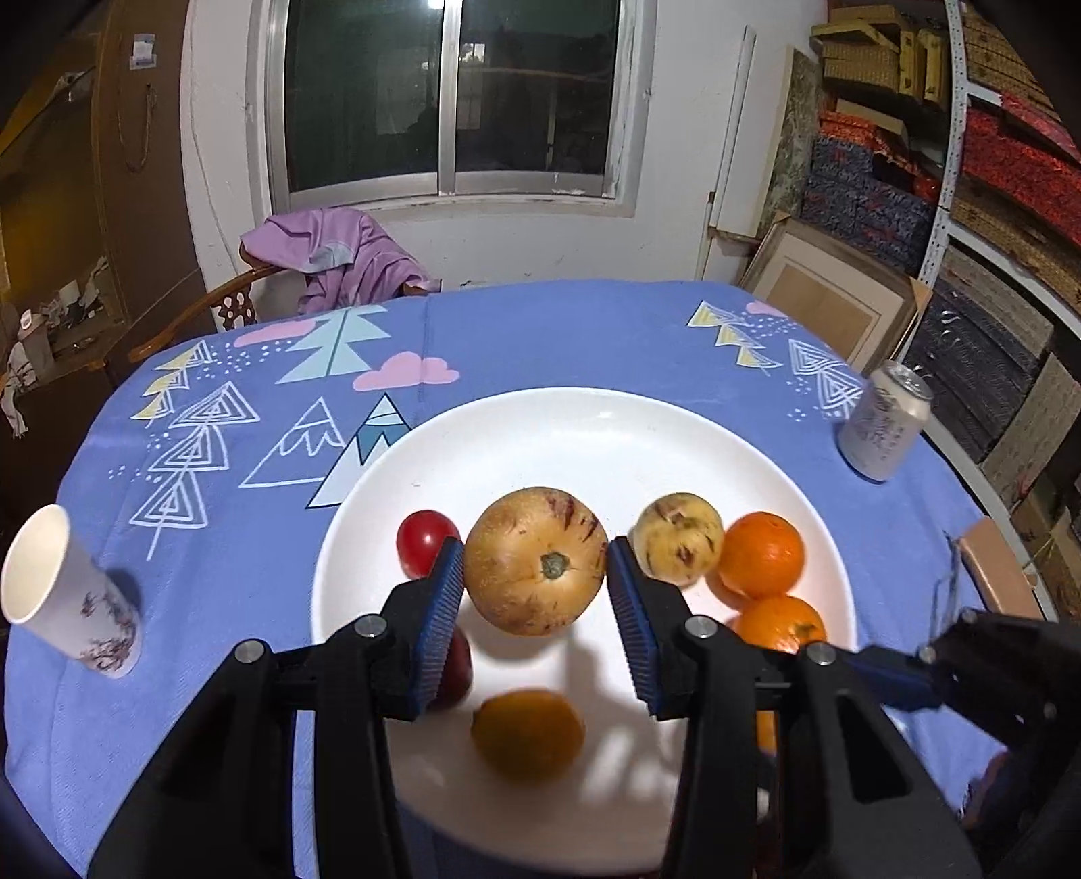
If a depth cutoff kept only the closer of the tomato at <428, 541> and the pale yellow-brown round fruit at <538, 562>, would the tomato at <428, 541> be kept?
no
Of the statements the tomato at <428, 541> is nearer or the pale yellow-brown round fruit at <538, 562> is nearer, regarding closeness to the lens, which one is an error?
the tomato is nearer
